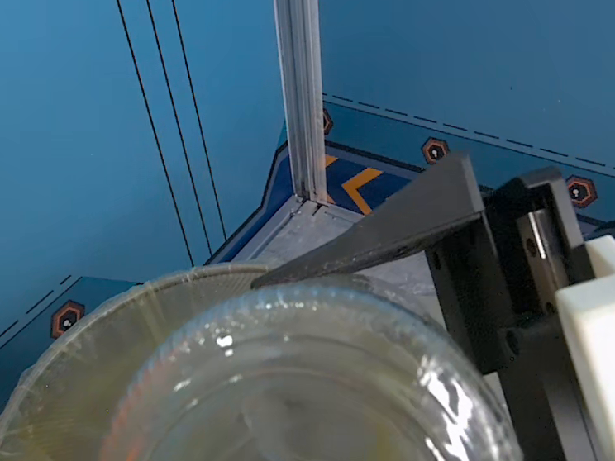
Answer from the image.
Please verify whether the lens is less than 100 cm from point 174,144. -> Yes
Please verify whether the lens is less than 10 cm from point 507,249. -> No
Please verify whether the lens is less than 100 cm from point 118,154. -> Yes
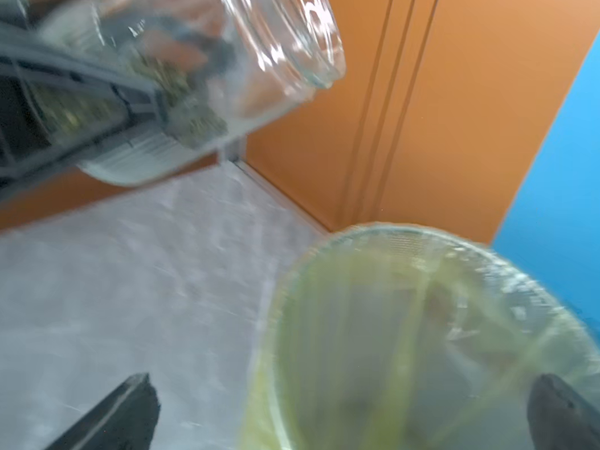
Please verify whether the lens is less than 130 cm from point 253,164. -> Yes
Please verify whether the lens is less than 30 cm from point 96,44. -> Yes
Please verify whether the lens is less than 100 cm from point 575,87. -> Yes
